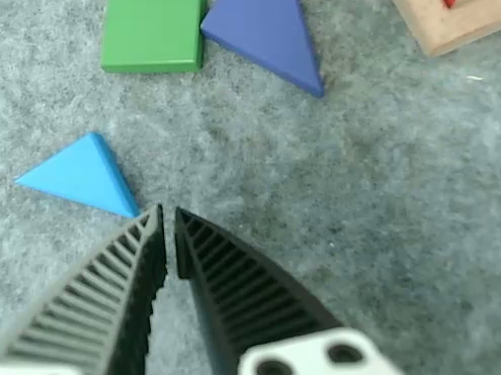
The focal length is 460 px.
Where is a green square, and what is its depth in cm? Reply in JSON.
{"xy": [152, 21], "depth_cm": 16.1}
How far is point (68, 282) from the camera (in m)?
0.096
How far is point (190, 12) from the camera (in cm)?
15.9
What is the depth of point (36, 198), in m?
0.160
